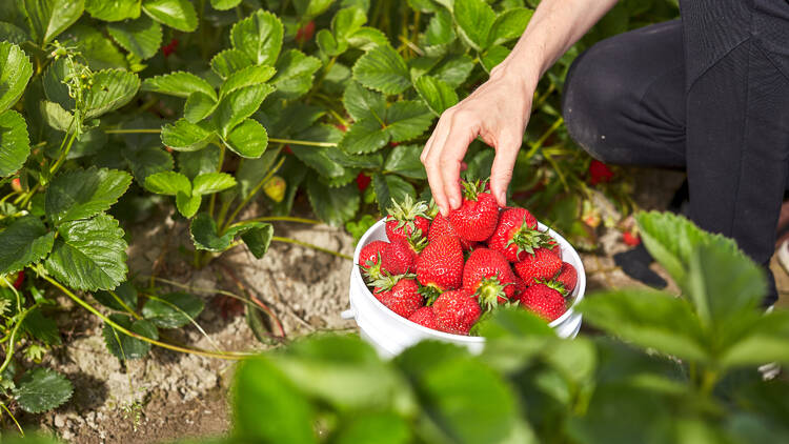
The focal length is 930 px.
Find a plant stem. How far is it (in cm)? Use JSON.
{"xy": [140, 336], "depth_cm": 95.3}
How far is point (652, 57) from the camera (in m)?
1.03
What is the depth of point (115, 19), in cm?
96.9
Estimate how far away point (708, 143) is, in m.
0.92
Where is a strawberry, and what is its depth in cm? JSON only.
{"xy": [518, 235], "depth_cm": 86.2}
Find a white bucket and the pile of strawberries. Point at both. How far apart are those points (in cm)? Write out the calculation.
White bucket: at (413, 333), depth ≈ 78.8 cm
Pile of strawberries: at (466, 263), depth ≈ 84.6 cm
Offset across the image ≈ 7.5 cm
Depth offset = 84.6 − 78.8 = 5.8 cm
Total distance = √(offset across the image² + depth offset²) = √(7.5² + 5.8²) = 9.5 cm
